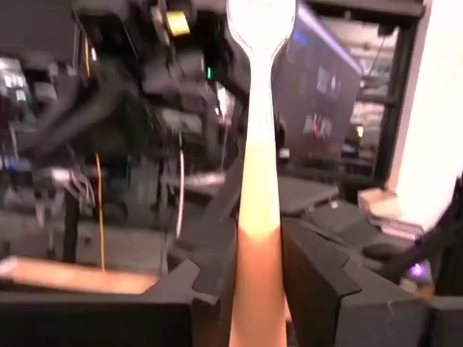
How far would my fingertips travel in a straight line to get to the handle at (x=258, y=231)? Approx. 12 mm
